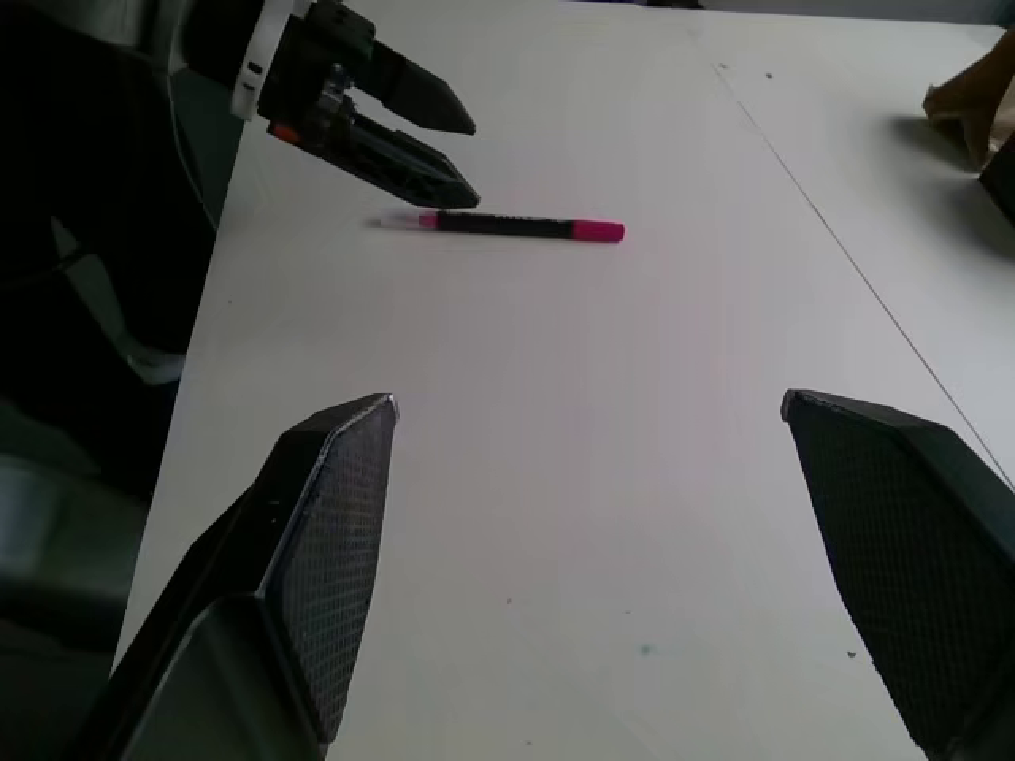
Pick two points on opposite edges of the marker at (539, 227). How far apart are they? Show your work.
Physical span: about 12.3 cm
Endpoints: (419, 220), (623, 232)
Span in pixels = sqrt((623 - 419)^2 + (232 - 220)^2) = 204 px
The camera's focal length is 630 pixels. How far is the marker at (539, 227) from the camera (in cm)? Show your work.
Depth = focal length * physical span / span in pixels = 630 * 12.3 / 204 = 38.0 cm
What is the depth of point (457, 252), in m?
0.355
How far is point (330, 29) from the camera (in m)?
0.270
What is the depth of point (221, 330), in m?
0.301
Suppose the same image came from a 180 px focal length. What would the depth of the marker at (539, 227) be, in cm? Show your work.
Depth = focal length * physical span / span in pixels = 180 * 12.3 / 204 = 10.9 cm
